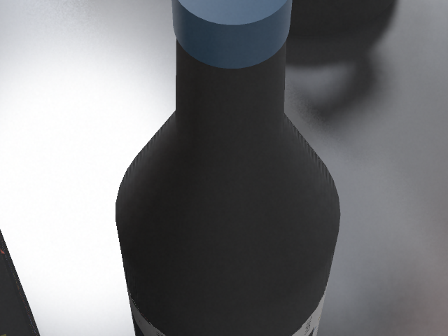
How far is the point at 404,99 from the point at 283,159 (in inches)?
12.19

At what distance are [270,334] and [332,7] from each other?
292 mm

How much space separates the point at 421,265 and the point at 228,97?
30.3 cm

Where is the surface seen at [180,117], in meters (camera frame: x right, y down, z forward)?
(-0.012, -0.014, 0.289)

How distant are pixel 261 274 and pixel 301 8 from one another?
306mm

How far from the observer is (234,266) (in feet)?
1.04

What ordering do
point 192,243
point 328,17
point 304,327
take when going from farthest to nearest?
point 328,17 > point 304,327 > point 192,243

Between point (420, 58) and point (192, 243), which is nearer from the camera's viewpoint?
point (192, 243)

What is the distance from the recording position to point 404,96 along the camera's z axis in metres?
0.60

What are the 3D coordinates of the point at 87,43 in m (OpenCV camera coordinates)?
(-0.082, -0.075, 0.619)

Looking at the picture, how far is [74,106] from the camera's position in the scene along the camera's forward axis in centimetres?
59.5

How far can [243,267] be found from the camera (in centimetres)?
31.8

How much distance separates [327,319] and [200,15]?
0.31 m

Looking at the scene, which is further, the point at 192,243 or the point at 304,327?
the point at 304,327

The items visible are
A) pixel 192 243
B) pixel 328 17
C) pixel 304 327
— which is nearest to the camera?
pixel 192 243

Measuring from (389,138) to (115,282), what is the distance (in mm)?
176

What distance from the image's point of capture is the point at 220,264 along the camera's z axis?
0.32m

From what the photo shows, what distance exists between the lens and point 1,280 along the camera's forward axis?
323 mm

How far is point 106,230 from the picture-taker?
1.814 feet

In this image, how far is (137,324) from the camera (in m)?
0.39

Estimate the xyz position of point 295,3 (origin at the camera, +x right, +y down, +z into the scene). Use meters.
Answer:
(0.041, -0.095, 0.595)

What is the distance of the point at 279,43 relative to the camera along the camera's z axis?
25.7 cm
